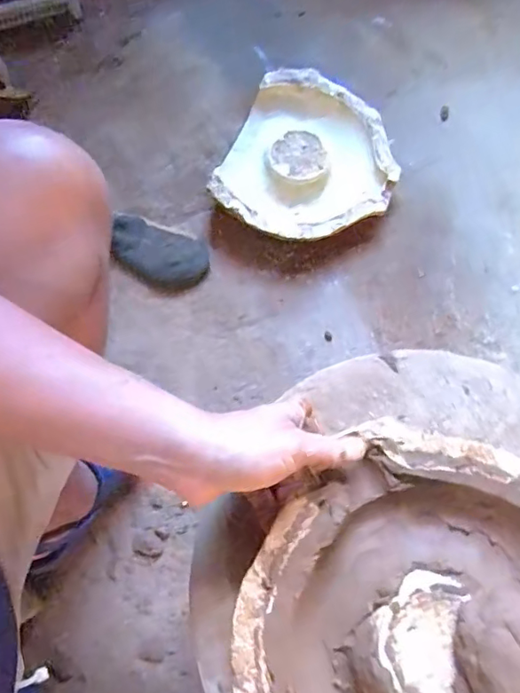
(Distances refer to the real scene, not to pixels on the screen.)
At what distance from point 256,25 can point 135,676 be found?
105.6 cm

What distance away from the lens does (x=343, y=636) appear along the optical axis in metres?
0.391

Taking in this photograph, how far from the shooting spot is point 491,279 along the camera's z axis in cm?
82.4

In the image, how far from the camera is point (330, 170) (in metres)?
0.818

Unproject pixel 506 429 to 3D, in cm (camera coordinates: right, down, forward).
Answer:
(22.0, 7.4, 48.1)

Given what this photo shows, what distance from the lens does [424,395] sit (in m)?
0.488

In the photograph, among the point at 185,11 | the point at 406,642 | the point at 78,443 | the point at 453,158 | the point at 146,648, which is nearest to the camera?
the point at 78,443

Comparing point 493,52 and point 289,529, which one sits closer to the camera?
point 289,529

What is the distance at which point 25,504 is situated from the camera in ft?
1.482

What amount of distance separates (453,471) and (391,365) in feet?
0.393

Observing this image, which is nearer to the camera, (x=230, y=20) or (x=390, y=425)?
(x=390, y=425)

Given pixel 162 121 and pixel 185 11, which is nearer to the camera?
pixel 162 121

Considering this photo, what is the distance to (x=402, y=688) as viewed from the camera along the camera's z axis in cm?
36.3

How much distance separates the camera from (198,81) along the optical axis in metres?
0.922

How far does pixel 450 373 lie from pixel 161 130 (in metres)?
0.677

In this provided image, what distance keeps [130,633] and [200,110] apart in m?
0.825

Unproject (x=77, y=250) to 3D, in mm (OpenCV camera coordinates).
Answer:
(-137, -72, 383)

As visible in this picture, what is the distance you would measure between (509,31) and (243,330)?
0.724 m

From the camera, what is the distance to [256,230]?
780mm

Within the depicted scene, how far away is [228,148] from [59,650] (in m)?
0.784

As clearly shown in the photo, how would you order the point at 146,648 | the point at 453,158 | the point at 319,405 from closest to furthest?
the point at 319,405, the point at 146,648, the point at 453,158

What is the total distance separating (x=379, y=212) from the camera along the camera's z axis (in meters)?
0.801

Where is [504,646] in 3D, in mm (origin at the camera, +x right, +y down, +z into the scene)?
(154, 189, 342)
